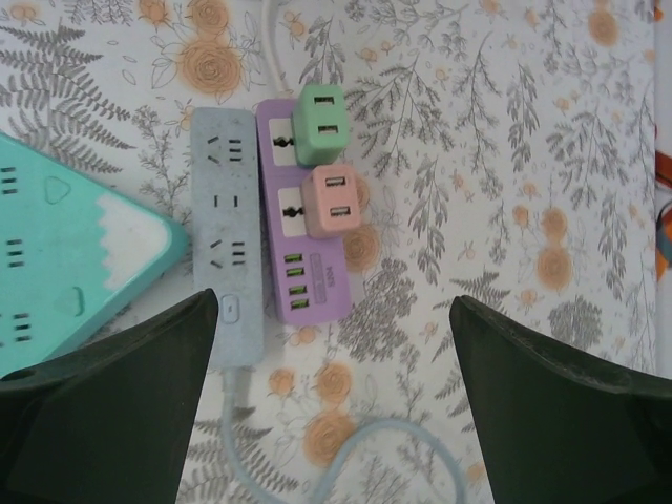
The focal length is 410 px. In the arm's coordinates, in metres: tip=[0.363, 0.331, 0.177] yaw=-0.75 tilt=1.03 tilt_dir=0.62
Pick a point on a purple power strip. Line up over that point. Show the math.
Purple power strip: pixel (306, 264)
Going straight down, the gripper lands at: (267, 304)
Gap right in the image ~ 0.021 m
Gap up in the image ~ 0.028 m
Image right, in the arm's axes = (cos(yaw), sin(yaw)) = (cos(-0.75), sin(-0.75)) = (0.732, -0.682)
Image up, in the arm's axes = (-sin(yaw), cos(yaw)) = (0.682, 0.732)
Move = gap right * image right + gap up * image up = 0.021 * (0.732, -0.682) + 0.028 * (0.682, 0.732) = (0.034, 0.006) m
Goal = tip + move = (0.363, 0.331) + (0.034, 0.006) = (0.397, 0.337) m
Distance to move = sqrt(0.034**2 + 0.006**2) = 0.035 m
Already lined up (within 0.02 m)? 0.035 >= 0.02, so no
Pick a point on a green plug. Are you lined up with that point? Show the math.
Green plug: pixel (320, 125)
Going straight down, the gripper lands at: (267, 304)
Gap right in the image ~ 0.017 m
Gap up in the image ~ 0.106 m
Image right, in the arm's axes = (cos(yaw), sin(yaw)) = (cos(-0.75), sin(-0.75)) = (0.732, -0.682)
Image up, in the arm's axes = (-sin(yaw), cos(yaw)) = (0.682, 0.732)
Move = gap right * image right + gap up * image up = 0.017 * (0.732, -0.682) + 0.106 * (0.682, 0.732) = (0.085, 0.066) m
Goal = tip + move = (0.363, 0.331) + (0.085, 0.066) = (0.448, 0.397) m
Distance to move = sqrt(0.085**2 + 0.066**2) = 0.108 m
Lined up (within 0.02 m)? 0.108 >= 0.02, so no
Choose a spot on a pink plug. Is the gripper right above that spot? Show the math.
Pink plug: pixel (333, 201)
Going straight down, the gripper lands at: (267, 304)
Gap right in the image ~ 0.025 m
Gap up in the image ~ 0.061 m
Image right, in the arm's axes = (cos(yaw), sin(yaw)) = (cos(-0.75), sin(-0.75)) = (0.732, -0.682)
Image up, in the arm's axes = (-sin(yaw), cos(yaw)) = (0.682, 0.732)
Move = gap right * image right + gap up * image up = 0.025 * (0.732, -0.682) + 0.061 * (0.682, 0.732) = (0.060, 0.028) m
Goal = tip + move = (0.363, 0.331) + (0.060, 0.028) = (0.423, 0.359) m
Distance to move = sqrt(0.060**2 + 0.028**2) = 0.066 m
Lined up (within 0.02 m)? 0.066 >= 0.02, so no
